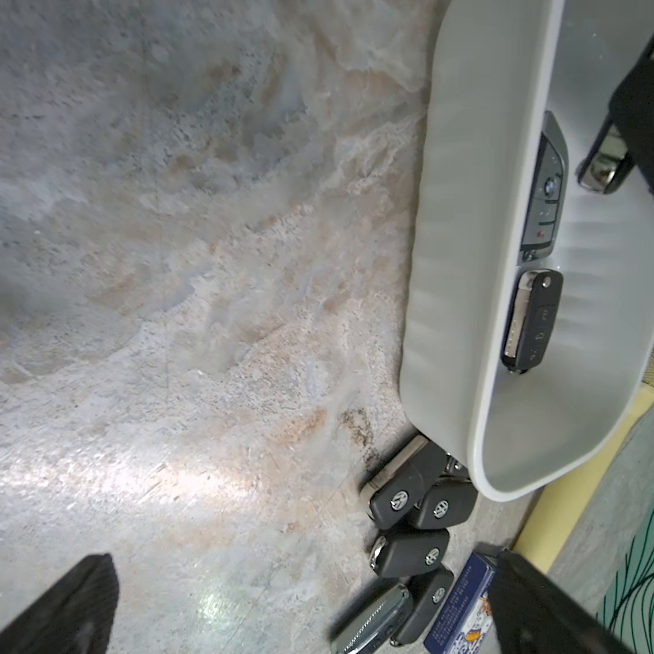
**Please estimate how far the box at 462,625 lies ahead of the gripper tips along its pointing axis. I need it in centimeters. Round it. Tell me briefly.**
13 centimetres or so.

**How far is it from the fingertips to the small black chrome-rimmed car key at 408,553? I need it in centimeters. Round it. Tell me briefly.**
20 centimetres in a straight line.

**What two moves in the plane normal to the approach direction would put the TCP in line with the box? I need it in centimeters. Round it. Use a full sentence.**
The move is 14 centimetres to the right and 26 centimetres down.

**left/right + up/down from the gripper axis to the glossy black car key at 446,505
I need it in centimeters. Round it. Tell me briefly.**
Shift 10 centimetres to the right and 12 centimetres down.

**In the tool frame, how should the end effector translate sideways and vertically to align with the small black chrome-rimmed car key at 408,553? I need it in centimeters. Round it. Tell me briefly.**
Go 7 centimetres to the right and 14 centimetres down.

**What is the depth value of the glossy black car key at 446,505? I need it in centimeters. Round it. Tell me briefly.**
It's roughly 26 centimetres from the lens.

